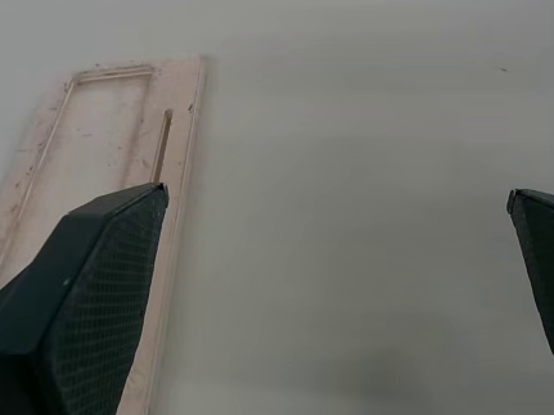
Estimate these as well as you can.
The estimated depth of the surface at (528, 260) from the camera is 3.7 in.
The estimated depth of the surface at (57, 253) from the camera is 2.7 in.
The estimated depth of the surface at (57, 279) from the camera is 2.5 in.
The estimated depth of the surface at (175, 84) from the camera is 7.4 in.
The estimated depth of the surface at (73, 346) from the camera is 2.5 in.
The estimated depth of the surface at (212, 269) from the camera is 5.5 in.
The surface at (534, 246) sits 3.6 in from the camera.
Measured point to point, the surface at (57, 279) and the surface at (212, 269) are 3.0 in apart.
